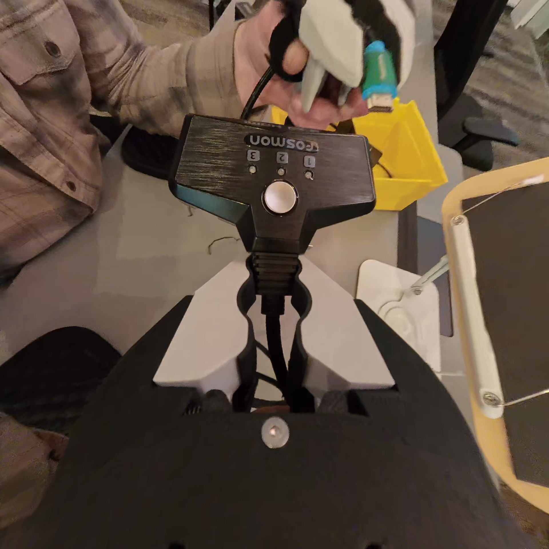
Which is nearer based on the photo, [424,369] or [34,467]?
[424,369]

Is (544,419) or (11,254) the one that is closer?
(544,419)

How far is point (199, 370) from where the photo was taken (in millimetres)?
66

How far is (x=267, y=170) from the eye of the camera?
4.13 inches

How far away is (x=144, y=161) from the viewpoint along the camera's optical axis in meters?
0.40

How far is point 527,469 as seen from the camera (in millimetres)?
189

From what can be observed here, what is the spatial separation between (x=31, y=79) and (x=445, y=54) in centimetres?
147.2

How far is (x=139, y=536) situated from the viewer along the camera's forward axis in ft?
0.12

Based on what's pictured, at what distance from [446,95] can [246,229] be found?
4.317ft

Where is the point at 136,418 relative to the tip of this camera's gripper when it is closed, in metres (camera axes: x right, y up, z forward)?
(-0.034, -0.049, -0.097)

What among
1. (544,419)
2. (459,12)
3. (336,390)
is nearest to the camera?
(336,390)

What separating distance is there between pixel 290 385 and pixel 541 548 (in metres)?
1.88

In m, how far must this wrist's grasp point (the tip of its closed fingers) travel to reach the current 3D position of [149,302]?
0.27

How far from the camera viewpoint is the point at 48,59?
247 mm

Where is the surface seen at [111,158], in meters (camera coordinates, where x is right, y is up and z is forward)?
(-0.285, 0.203, 0.402)

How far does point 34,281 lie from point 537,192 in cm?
63.0

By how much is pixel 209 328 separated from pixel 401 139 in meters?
0.60

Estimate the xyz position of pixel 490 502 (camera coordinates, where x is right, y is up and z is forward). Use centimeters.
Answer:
(4.1, -4.3, 4.4)

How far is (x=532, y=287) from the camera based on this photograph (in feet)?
0.75

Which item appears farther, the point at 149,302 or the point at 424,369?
the point at 149,302

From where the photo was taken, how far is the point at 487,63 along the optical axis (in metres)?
2.57

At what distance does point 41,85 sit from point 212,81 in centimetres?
18.5

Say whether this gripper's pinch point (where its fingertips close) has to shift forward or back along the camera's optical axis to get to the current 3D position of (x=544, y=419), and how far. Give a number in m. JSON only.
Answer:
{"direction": "forward", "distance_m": 0.042}

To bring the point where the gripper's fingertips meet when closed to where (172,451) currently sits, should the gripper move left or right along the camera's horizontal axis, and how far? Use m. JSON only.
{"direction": "left", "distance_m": 0.021}

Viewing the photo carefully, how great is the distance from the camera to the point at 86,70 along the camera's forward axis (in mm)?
308

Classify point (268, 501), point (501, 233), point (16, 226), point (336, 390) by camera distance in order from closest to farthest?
point (268, 501)
point (336, 390)
point (501, 233)
point (16, 226)

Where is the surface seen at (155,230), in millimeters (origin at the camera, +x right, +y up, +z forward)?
(-194, 72, 377)
